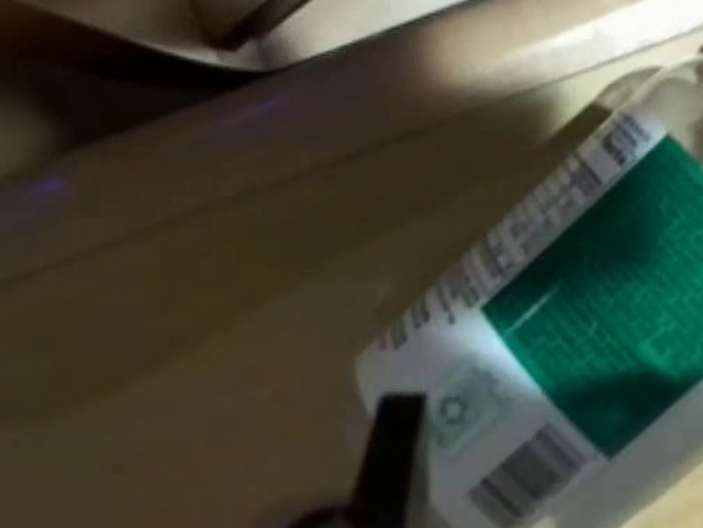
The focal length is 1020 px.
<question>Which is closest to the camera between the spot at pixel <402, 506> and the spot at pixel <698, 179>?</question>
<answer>The spot at pixel <402, 506>, by the look of it.</answer>
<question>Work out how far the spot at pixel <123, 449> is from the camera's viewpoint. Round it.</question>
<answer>The camera is 13 inches from the spot at pixel <123, 449>.</answer>
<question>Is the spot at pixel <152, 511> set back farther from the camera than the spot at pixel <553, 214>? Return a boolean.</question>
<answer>true</answer>
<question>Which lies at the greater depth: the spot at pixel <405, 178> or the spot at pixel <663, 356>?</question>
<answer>The spot at pixel <405, 178>, I'd say.</answer>
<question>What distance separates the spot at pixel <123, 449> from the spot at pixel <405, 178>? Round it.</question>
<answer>It comes to 5 inches.</answer>
